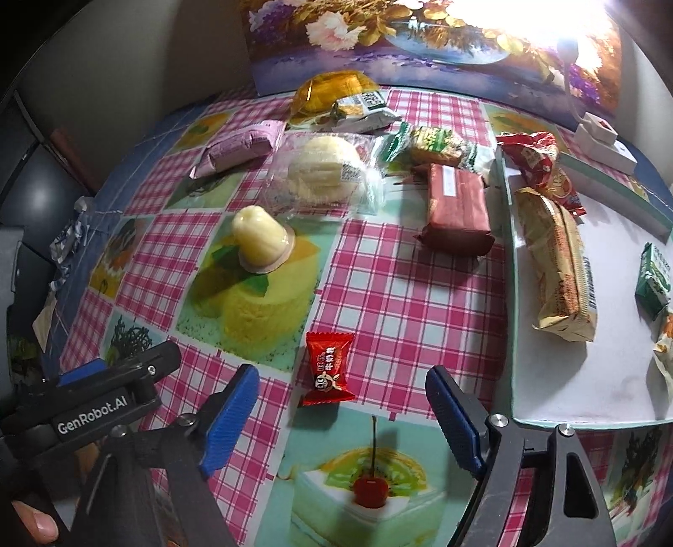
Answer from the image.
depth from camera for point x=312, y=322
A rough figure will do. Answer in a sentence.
Seen from the camera, point x=312, y=322 lies at a depth of 16 centimeters.

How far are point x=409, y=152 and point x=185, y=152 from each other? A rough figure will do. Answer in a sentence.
Between point x=409, y=152 and point x=185, y=152, the distance is 34 centimeters.

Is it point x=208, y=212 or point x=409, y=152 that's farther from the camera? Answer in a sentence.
Comparing point x=409, y=152 and point x=208, y=212, the more distant object is point x=208, y=212.

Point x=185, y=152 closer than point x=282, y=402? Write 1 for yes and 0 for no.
0

